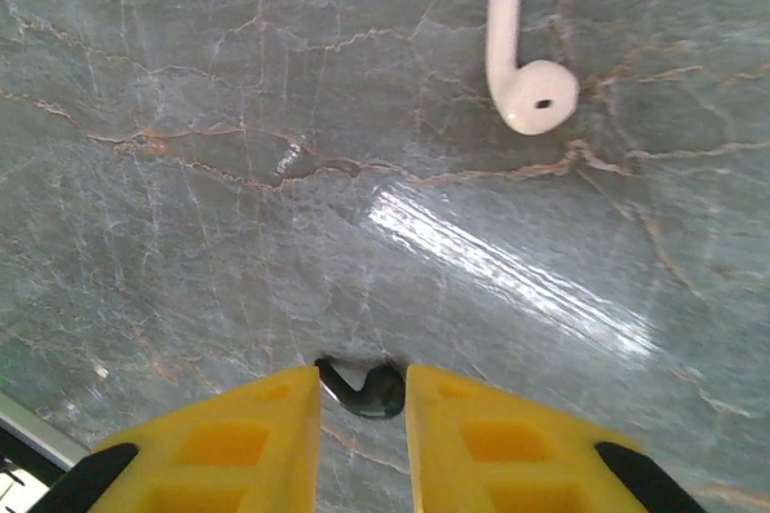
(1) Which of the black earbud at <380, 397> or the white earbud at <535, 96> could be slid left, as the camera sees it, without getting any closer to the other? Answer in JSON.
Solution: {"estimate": "the black earbud"}
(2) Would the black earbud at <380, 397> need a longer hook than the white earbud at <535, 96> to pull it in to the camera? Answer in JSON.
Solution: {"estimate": "yes"}
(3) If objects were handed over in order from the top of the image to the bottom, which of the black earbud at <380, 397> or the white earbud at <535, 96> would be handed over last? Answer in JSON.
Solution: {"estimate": "the black earbud"}
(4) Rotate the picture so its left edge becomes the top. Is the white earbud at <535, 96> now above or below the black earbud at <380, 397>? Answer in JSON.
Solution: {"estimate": "below"}
